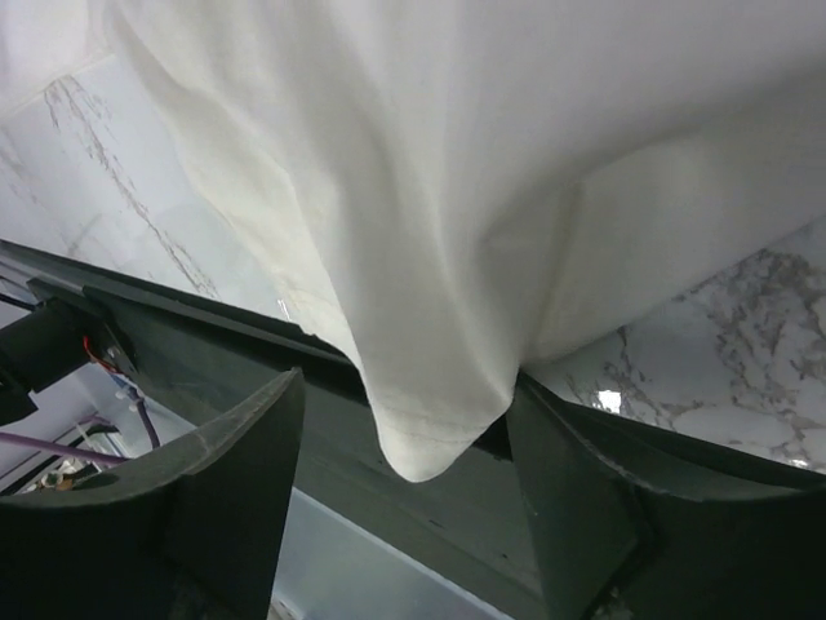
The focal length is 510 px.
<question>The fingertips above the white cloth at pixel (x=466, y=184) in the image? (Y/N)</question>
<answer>N</answer>
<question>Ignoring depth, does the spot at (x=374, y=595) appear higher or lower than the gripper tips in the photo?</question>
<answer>lower</answer>
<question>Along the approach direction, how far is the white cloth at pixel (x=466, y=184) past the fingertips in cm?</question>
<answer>0.9</answer>
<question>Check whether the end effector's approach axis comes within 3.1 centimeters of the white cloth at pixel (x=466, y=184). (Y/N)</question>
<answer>N</answer>
